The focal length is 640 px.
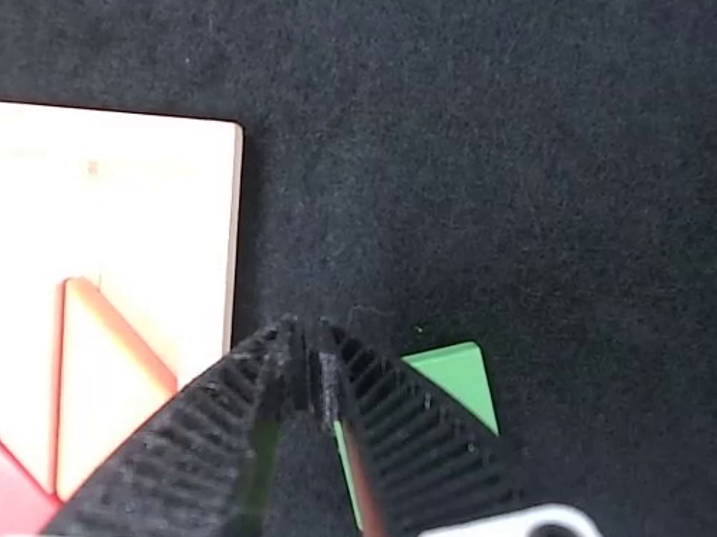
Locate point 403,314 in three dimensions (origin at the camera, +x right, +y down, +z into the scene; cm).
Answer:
(1.1, 1.1, 15.3)

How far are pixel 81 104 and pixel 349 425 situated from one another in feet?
0.323

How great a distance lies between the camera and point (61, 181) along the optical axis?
0.482 feet

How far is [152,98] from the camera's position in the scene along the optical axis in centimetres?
14.8

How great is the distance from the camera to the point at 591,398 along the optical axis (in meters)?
0.155

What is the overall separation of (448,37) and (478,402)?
0.083 metres

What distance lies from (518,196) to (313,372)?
6.4cm

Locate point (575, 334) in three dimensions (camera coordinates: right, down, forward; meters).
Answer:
(0.051, 0.016, 0.154)

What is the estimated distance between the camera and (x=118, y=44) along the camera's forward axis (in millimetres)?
147

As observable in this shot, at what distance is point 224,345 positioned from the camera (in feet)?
0.482

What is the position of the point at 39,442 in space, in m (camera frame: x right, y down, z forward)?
(-0.070, 0.038, 0.144)

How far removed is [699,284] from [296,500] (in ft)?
0.355

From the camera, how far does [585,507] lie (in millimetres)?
158

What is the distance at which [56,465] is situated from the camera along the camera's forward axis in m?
0.145

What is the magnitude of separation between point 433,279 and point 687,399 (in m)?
0.067

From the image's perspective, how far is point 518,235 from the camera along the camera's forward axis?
152 millimetres

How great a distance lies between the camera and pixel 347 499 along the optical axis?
0.156 m

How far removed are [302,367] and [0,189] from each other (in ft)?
0.272
